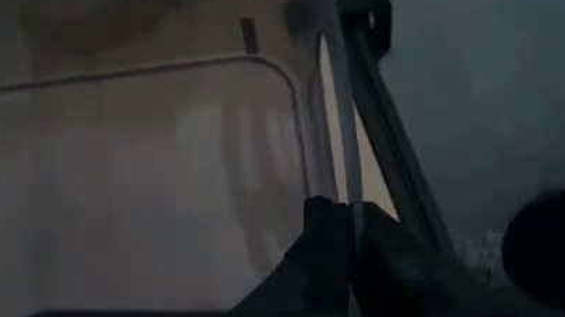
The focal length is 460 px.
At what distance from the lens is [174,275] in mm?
237

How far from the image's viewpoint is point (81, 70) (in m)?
0.285

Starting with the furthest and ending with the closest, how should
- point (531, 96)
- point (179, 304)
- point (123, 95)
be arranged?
point (531, 96) → point (123, 95) → point (179, 304)

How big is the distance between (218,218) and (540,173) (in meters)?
1.016

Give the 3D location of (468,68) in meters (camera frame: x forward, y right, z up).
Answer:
(1.166, 0.488, 0.236)

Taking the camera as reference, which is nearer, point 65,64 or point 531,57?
point 65,64

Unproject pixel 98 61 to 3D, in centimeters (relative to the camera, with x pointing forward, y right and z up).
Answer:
(28.4, -11.1, 5.9)

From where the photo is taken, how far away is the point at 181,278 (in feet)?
0.775

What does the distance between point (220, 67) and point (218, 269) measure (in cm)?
11.4

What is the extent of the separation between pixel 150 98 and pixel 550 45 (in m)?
1.196

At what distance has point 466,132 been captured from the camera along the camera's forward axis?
43.61 inches

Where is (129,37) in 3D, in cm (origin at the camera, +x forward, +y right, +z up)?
(28.5, -9.3, 7.4)

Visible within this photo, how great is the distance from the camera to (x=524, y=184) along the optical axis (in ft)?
3.376

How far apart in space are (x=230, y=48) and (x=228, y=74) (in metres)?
0.017

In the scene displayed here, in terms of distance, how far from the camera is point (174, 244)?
0.793ft

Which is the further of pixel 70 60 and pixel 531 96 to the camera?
pixel 531 96

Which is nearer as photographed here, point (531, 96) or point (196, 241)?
point (196, 241)

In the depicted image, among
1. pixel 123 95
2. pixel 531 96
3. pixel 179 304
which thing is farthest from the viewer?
pixel 531 96

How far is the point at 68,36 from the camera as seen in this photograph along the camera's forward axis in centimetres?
29.3

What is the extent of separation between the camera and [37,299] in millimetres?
249

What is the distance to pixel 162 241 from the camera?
0.244 meters

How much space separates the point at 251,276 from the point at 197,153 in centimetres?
7.3

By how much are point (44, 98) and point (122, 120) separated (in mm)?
55
